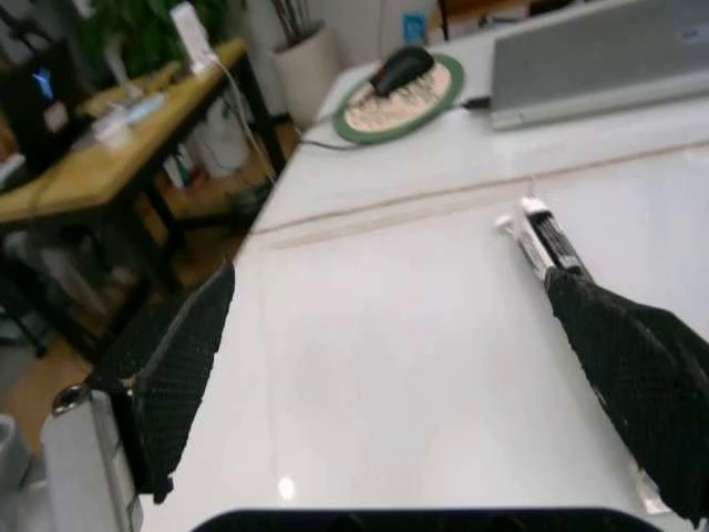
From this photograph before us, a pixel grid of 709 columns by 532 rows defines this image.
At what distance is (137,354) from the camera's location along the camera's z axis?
78 millimetres

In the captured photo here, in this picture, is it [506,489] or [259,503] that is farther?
[259,503]

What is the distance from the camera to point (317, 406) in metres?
0.30

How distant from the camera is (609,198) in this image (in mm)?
315

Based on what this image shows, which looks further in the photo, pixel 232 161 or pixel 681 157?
pixel 232 161

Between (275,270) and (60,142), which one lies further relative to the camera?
(60,142)

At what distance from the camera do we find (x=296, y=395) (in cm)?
31.0

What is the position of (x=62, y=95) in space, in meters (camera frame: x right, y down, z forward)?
(-1.045, -0.469, 1.289)

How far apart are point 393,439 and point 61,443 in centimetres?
22.5

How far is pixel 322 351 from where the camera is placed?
1.073 ft

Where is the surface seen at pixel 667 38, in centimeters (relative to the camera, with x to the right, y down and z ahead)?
(34.8, -19.0, 39.2)

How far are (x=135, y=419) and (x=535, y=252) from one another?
29.0 cm

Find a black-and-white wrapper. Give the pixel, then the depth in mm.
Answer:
(545, 239), 280 mm

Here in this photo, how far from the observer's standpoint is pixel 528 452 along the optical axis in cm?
22.5

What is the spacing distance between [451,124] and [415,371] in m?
0.29

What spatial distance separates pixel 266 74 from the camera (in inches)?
105.18

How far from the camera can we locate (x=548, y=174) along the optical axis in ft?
1.17

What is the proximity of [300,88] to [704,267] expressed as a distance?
6.789 feet
